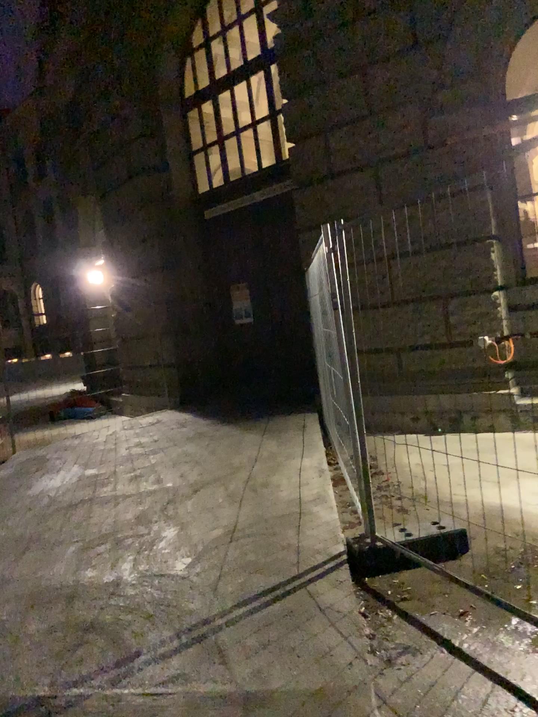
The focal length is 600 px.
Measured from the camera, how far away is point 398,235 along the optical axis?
9.52 ft

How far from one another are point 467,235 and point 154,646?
2.24 meters

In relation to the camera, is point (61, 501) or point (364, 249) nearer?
point (364, 249)

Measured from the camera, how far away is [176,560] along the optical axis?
11.6ft

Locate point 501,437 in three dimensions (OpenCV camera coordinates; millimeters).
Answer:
(930, 343, 2377)

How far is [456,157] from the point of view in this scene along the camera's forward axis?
2.43 meters

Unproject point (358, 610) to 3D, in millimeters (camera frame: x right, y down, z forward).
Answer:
(432, 1234, 2838)

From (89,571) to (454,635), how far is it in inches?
81.9

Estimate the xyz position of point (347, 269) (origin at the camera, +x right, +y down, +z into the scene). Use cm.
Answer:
(45, -46, 335)

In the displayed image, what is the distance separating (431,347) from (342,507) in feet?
5.47

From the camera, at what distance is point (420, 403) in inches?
114

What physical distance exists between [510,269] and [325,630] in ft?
5.72

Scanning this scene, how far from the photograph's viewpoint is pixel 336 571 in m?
3.19

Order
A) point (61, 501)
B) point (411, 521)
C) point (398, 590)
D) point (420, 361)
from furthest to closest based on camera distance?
point (61, 501) > point (411, 521) > point (398, 590) > point (420, 361)

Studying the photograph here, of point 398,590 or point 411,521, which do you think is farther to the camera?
point 411,521

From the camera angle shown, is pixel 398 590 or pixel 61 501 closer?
pixel 398 590

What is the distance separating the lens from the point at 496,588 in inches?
106

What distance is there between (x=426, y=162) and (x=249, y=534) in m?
2.43

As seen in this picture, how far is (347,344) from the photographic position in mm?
3477

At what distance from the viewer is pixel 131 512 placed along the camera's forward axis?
444 centimetres

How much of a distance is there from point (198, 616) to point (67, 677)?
638 millimetres

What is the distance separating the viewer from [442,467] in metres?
2.77

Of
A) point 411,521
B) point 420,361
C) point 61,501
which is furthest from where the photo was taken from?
point 61,501
